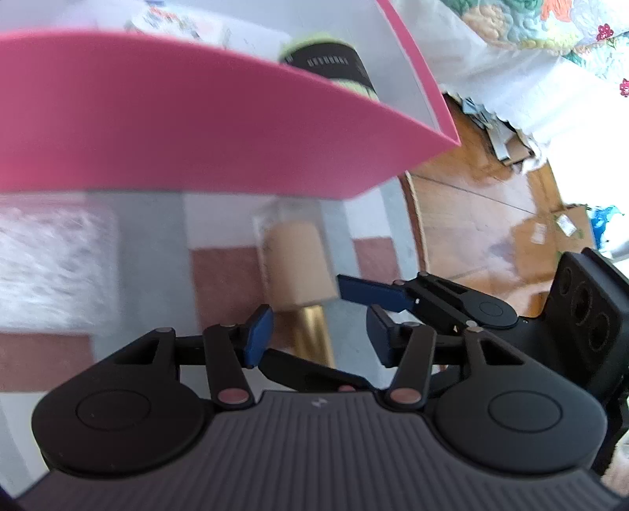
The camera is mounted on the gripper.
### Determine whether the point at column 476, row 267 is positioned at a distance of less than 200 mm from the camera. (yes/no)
No

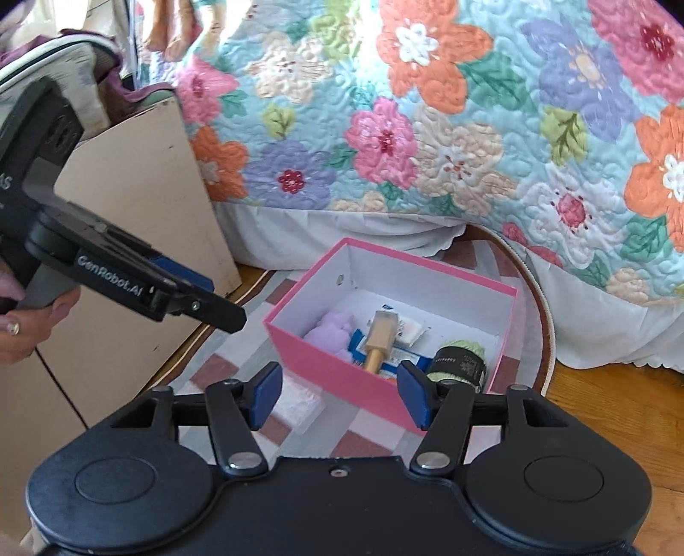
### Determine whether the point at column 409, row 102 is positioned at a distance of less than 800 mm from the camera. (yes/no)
Yes

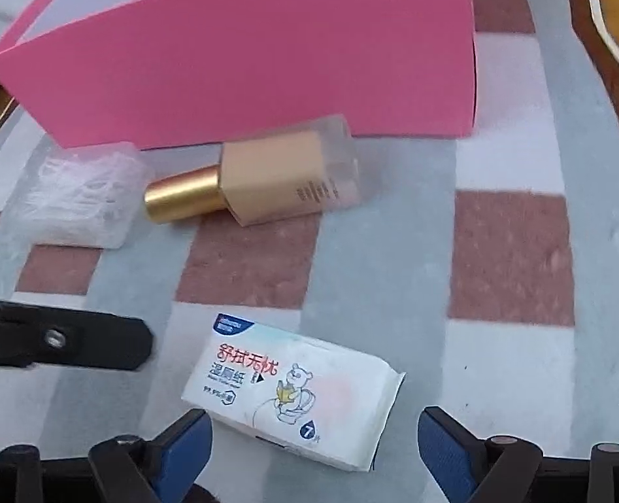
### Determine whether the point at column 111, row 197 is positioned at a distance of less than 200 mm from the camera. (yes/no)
No

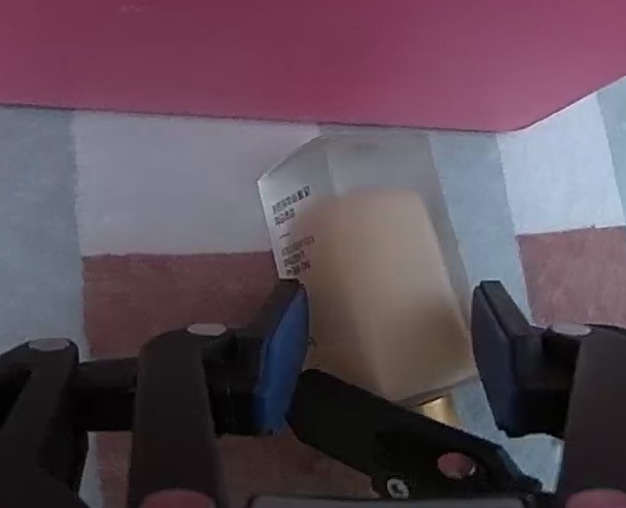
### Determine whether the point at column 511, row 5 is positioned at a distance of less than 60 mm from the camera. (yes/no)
No

